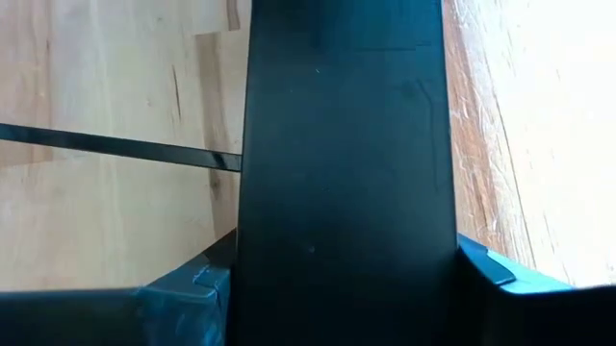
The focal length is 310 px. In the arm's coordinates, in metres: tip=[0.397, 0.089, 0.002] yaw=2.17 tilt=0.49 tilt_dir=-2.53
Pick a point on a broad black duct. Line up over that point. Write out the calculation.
Broad black duct: pixel (346, 163)
Going straight down, the gripper lands at: (336, 226)
Gap right in the picture ≈ 0.000 m
Gap up in the picture ≈ 0.016 m
Picture right, in the arm's axes = (cos(yaw), sin(yaw)) = (cos(2.17), sin(2.17)) = (-0.564, 0.826)
Picture up, in the arm's axes = (-sin(yaw), cos(yaw)) = (-0.826, -0.564)
Move = gap right * picture right + gap up * picture up = 0.000 * (-0.564, 0.826) + 0.016 * (-0.826, -0.564) = (-0.013, -0.009) m
Target = tip + move = (0.397, 0.089) + (-0.013, -0.009) = (0.384, 0.080) m
Distance to move = sqrt((-0.013)^2 + (-0.009)^2) = 0.016 m
Lined up already (within 0.02 m)? 0.016 < 0.02, so yes
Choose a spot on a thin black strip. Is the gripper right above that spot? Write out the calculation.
Thin black strip: pixel (116, 147)
Going straight down, the gripper lands at: (336, 226)
Gap right in the picture ≈ -0.089 m
Gap up in the picture ≈ 0.032 m
Picture right, in the arm's axes = (cos(yaw), sin(yaw)) = (cos(2.17), sin(2.17)) = (-0.564, 0.826)
Picture up, in the arm's axes = (-sin(yaw), cos(yaw)) = (-0.826, -0.564)
Move = gap right * picture right + gap up * picture up = -0.089 * (-0.564, 0.826) + 0.032 * (-0.826, -0.564) = (0.024, -0.092) m
Target = tip + move = (0.397, 0.089) + (0.024, -0.092) = (0.421, -0.003) m
Distance to move = sqrt(0.024^2 + (-0.092)^2) = 0.095 m
Lined up (within 0.02 m)? 0.095 >= 0.02, so no
